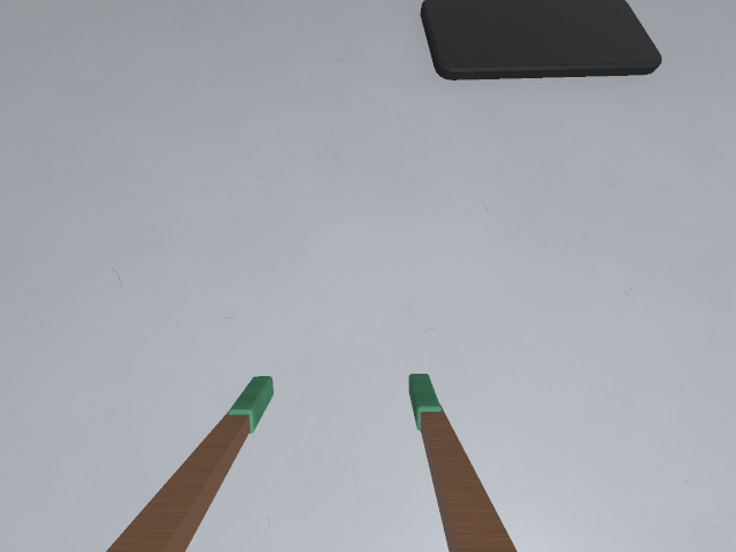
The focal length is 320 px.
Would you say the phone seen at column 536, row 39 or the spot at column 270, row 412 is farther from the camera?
The phone seen at column 536, row 39
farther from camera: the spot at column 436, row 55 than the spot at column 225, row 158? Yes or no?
Yes
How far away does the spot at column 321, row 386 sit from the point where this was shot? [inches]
5.1 in
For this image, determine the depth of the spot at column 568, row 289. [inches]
6.0 in
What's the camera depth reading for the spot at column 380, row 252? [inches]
6.0 in
